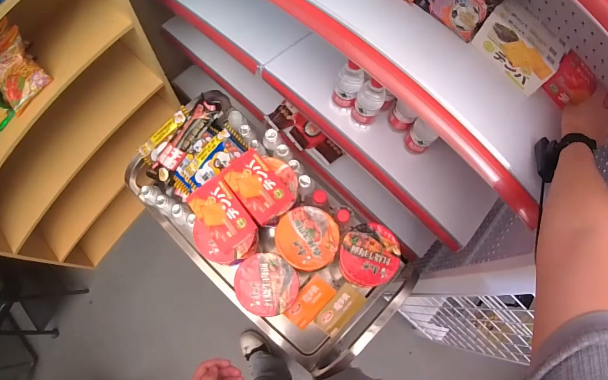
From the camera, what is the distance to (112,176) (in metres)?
1.24

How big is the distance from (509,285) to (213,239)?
626 millimetres

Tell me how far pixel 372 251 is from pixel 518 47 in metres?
0.50

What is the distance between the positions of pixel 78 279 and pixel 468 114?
1.72m

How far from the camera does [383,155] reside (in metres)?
0.82

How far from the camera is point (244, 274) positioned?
0.67 metres

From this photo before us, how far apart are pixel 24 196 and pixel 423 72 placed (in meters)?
1.16

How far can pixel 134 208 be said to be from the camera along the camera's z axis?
1.52m

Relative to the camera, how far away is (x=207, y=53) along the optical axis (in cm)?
122.3

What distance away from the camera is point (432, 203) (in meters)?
0.81

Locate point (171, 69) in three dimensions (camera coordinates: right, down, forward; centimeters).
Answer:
(-68.3, -62.9, 158.8)

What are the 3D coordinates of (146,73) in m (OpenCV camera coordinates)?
(-0.518, -0.390, 0.993)

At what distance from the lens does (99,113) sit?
3.072 ft

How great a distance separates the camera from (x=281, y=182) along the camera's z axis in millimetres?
724

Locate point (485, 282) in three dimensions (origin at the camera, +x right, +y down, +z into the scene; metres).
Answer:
(0.392, 0.196, 0.642)

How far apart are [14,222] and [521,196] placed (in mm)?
1356

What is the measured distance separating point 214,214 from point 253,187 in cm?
9.9

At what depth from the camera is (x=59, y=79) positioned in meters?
0.69
